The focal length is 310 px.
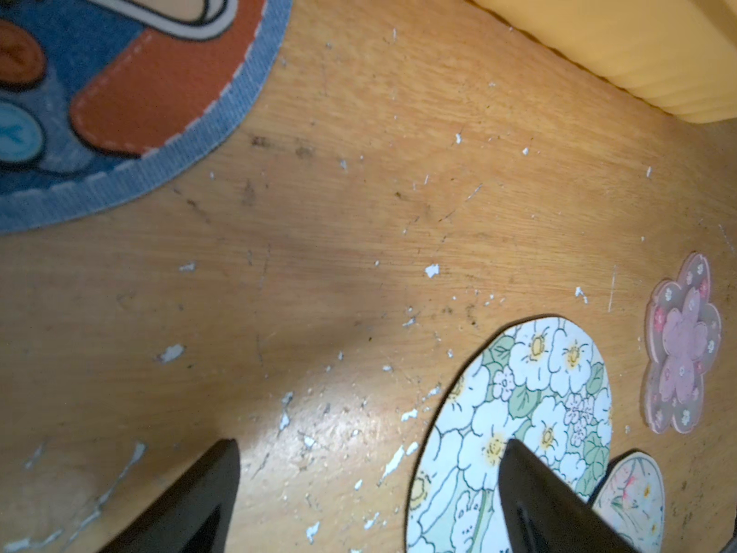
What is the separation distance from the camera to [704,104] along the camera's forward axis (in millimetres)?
194

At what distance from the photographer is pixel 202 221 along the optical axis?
0.307 feet

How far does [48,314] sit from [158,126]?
5.5 centimetres

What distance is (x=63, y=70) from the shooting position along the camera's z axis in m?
0.074

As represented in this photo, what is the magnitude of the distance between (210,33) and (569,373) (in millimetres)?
241

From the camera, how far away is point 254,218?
10.1 cm

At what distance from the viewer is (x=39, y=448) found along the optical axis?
7.8 centimetres

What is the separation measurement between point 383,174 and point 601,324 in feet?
0.625

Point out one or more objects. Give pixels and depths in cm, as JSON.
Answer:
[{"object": "white floral coaster", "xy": [532, 407], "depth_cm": 18.6}, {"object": "blue cartoon coaster", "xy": [52, 120], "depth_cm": 7.3}]

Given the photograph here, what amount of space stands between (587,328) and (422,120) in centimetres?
17.2

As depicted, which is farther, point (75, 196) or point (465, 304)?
point (465, 304)

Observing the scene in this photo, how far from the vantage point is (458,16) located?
13.5 cm

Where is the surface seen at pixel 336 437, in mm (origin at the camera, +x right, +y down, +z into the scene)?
(-13, 60, 123)

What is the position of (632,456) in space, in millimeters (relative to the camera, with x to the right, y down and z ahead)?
(208, 133, 253)

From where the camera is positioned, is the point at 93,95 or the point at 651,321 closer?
the point at 93,95

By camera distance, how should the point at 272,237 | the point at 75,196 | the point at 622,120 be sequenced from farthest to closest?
the point at 622,120 → the point at 272,237 → the point at 75,196

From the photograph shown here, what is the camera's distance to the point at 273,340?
0.352 feet

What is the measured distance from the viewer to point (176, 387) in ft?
0.306
